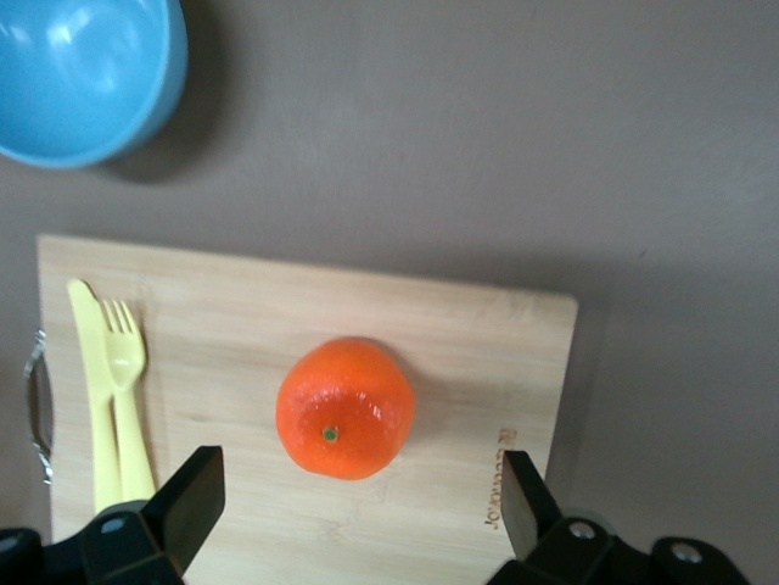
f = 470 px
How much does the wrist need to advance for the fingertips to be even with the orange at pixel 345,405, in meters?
0.074 m.
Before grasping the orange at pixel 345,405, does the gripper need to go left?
Yes.
